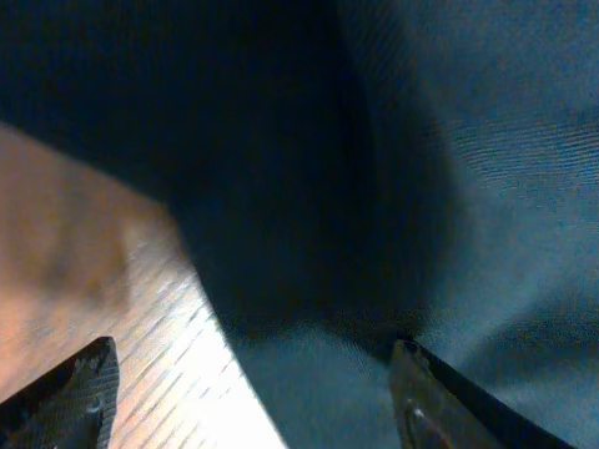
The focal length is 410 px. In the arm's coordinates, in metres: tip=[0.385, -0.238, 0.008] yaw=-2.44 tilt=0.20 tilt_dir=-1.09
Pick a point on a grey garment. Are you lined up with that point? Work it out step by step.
Grey garment: pixel (535, 69)
Where the gripper would land: (250, 340)
Gap right in the picture ≈ 0.063 m
Gap up in the picture ≈ 0.068 m
Picture right, in the arm's axes = (cos(yaw), sin(yaw)) = (cos(-2.44), sin(-2.44)) = (-0.764, -0.645)
Picture up, in the arm's axes = (-sin(yaw), cos(yaw)) = (0.645, -0.764)
Move = gap right × picture right + gap up × picture up = 0.063 × (-0.764, -0.645) + 0.068 × (0.645, -0.764) = (-0.004, -0.093) m
New position = tip + move = (0.385, -0.238) + (-0.004, -0.093) = (0.381, -0.331) m
Distance to move = √((-0.004)² + (-0.093)²) = 0.093 m
Lined up (within 0.02 m)? 0.093 ≥ 0.02, so no
